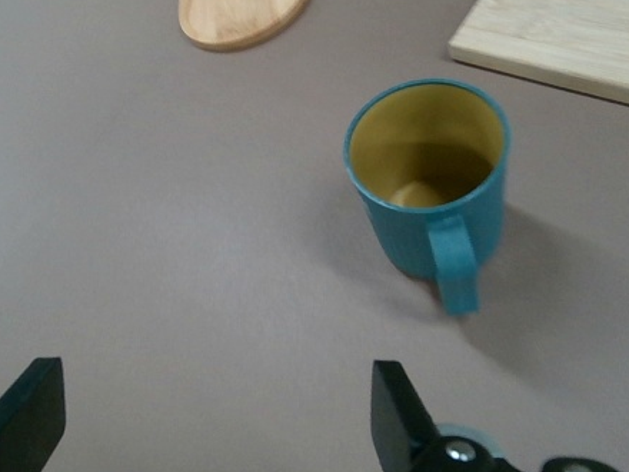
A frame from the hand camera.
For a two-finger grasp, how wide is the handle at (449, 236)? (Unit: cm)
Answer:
Maybe 1.8 cm.
